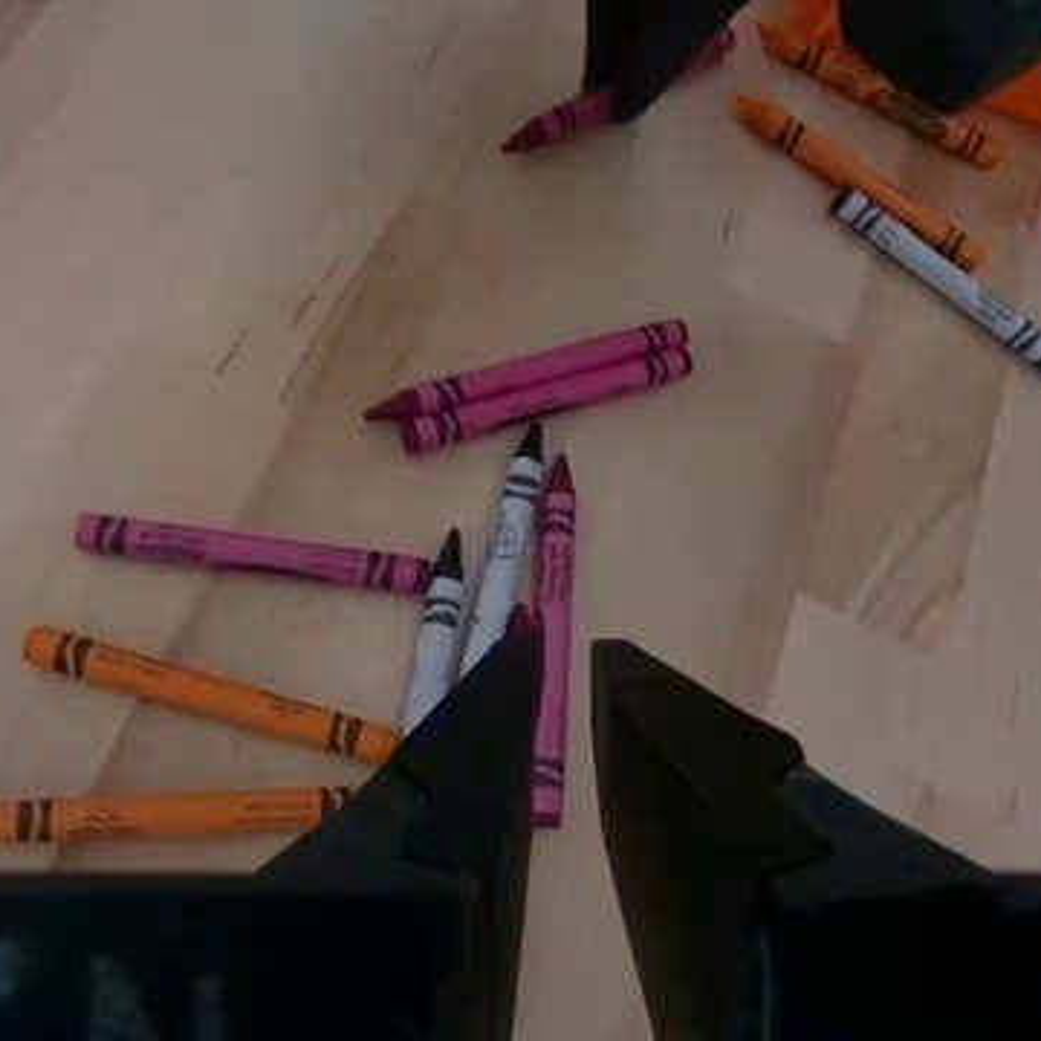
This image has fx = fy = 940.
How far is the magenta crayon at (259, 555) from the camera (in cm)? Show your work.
True span ≈ 8.0 cm
Opposite edges: (76, 530), (428, 578)
Span in pixels = √((428 - 76)² + (578 - 530)²) = 355 px
Distance = focal length × true span / span in pixels = 940 × 8.0 / 355 = 21.2 cm
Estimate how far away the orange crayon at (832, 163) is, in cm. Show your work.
True span ≈ 9.0 cm
Opposite edges: (739, 101), (979, 262)
Span in pixels = √((979 - 739)² + (262 - 101)²) = 289 px
Distance = focal length × true span / span in pixels = 940 × 9.0 / 289 = 29.3 cm
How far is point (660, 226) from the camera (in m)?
0.28
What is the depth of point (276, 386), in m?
0.23
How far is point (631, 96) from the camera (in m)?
0.27
